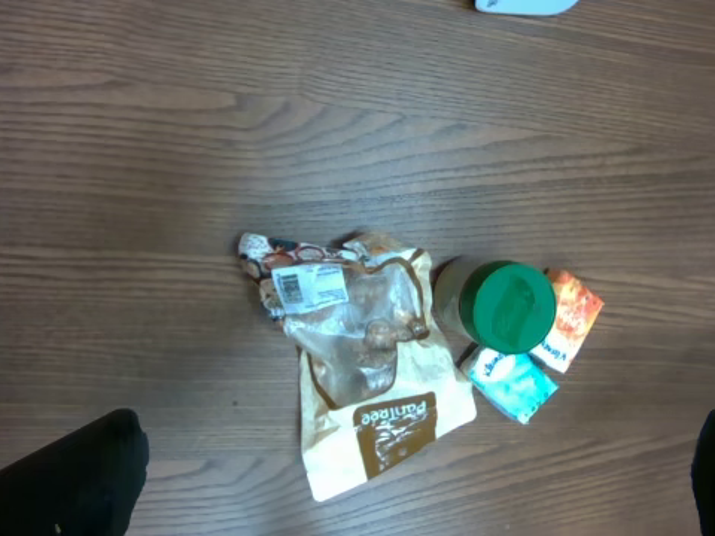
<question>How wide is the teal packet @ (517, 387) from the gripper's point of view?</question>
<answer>about 4.8 cm</answer>
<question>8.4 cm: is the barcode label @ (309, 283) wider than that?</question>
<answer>no</answer>
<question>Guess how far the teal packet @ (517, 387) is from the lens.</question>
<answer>about 40.9 cm</answer>
